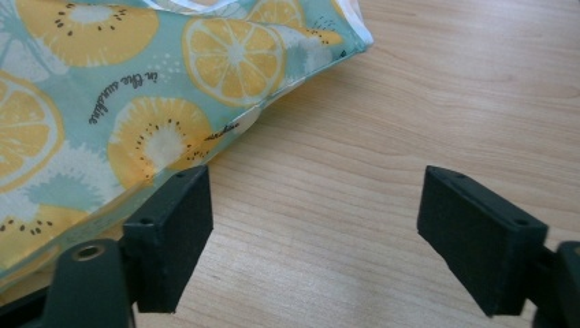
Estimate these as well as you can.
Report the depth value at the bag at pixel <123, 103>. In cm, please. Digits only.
14.3
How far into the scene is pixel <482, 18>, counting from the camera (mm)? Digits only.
249
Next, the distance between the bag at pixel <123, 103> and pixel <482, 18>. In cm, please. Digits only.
28.1
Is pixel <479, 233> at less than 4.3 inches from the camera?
yes
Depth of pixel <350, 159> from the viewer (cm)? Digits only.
16.9
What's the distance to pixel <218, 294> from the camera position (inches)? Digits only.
5.1
